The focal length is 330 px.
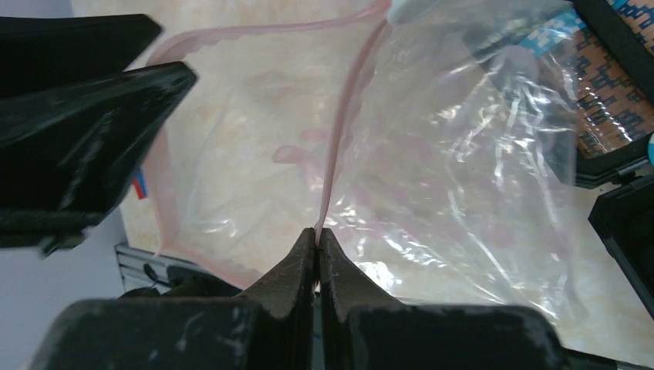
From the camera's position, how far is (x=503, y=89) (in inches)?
8.39

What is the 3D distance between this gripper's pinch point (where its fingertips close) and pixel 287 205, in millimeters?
278

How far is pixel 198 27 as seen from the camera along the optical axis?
0.439 meters

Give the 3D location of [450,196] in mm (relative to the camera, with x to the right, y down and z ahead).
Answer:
(98, 7, 265)

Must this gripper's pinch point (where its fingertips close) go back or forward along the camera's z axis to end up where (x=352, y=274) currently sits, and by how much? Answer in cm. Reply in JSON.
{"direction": "back", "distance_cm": 5.7}

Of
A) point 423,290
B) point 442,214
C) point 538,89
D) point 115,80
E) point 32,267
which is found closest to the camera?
point 115,80

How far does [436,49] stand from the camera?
243mm

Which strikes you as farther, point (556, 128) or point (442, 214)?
point (442, 214)

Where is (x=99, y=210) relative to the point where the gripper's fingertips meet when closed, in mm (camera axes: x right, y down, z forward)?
(-101, -10, 4)

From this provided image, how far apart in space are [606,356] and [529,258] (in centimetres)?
11.3

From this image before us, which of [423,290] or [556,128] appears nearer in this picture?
[556,128]

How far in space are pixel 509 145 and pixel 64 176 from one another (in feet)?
0.822

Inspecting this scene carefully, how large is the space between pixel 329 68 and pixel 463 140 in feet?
0.553

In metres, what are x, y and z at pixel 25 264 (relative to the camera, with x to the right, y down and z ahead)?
(-0.554, 0.142, 0.604)

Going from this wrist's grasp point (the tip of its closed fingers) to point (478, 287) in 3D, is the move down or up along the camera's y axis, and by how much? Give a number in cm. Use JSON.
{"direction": "down", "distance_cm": 6.5}

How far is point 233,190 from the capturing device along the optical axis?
474 mm

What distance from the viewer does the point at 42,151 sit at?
124mm

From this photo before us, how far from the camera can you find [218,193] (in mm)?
493

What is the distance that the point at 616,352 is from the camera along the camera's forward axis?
0.863 ft

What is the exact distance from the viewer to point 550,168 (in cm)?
21.8

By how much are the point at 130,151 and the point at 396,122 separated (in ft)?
0.639

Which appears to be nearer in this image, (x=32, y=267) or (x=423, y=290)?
(x=423, y=290)

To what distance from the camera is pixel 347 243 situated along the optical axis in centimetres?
34.7

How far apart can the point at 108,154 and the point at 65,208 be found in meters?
0.028

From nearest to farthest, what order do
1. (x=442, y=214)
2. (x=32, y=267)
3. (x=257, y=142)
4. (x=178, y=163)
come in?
(x=442, y=214), (x=257, y=142), (x=178, y=163), (x=32, y=267)

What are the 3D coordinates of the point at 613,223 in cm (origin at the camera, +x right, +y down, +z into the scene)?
(17.0, 2.2, 19.5)

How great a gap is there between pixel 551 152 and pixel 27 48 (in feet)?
0.904
